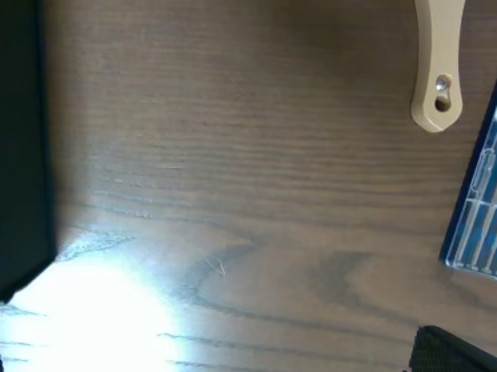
Q: Moving forward 10 cm along where it's aimed, does the hand stay short of the pale wooden handle at pixel [443, 46]? Format: JSON
A: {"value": true}
Q: Should you shift left or right to be lined up with the pale wooden handle at pixel [443, 46]? Format: JSON
A: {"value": "right"}
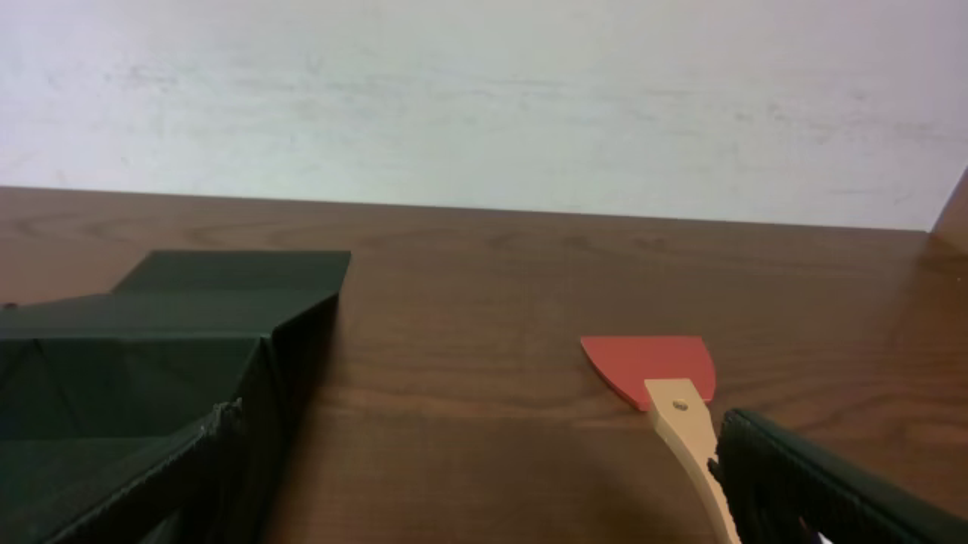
Q: Moving forward 9 cm along where it's aimed, does the hand stay short of the container at pixel [167, 348]? Format: JSON
A: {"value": true}
Q: Should you shift left or right to be lined up with the container at pixel [167, 348]? Format: JSON
A: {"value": "left"}
